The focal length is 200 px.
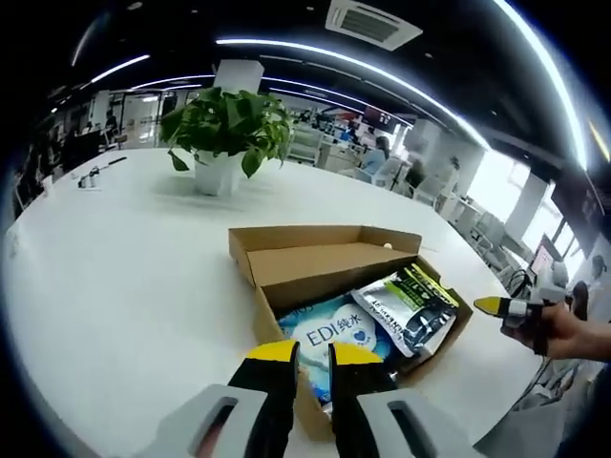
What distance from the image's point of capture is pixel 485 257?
204.9 centimetres

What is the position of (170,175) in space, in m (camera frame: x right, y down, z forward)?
(-0.494, -0.252, 0.524)

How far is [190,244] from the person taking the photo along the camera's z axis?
31.9 centimetres

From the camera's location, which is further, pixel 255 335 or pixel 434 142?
pixel 434 142

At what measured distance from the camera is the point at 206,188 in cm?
46.9

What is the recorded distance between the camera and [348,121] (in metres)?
5.203

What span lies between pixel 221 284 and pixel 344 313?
0.181m

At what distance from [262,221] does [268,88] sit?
640.9 centimetres

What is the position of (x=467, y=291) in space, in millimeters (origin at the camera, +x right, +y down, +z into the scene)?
(453, 127, 463)

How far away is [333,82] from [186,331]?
6246 mm

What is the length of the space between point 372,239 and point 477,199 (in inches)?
193.11

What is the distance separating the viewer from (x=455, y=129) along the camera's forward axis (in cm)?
368.0

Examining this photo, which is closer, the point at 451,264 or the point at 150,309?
the point at 150,309

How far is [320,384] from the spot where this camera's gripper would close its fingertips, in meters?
0.101

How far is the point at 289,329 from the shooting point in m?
0.214

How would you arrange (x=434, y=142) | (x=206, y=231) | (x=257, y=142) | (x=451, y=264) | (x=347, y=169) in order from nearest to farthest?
(x=206, y=231), (x=257, y=142), (x=451, y=264), (x=347, y=169), (x=434, y=142)

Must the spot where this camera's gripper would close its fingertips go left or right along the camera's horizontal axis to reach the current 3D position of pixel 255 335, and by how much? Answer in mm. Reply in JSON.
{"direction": "left", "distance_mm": 70}

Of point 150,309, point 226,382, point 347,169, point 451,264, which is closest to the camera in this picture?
point 226,382

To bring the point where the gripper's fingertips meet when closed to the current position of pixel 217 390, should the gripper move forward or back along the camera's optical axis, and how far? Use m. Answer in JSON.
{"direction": "back", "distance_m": 0.071}

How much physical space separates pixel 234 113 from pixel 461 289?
71.8 cm

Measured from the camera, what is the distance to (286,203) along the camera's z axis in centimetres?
55.3

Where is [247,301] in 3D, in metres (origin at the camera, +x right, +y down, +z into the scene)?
(-0.095, 0.075, 0.269)

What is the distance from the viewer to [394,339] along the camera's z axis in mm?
203

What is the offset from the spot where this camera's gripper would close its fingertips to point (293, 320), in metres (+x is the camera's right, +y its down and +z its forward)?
(-0.022, 0.032, 0.098)

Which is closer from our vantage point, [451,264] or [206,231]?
[206,231]

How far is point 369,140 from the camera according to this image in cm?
284.7

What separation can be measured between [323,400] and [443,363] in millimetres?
236
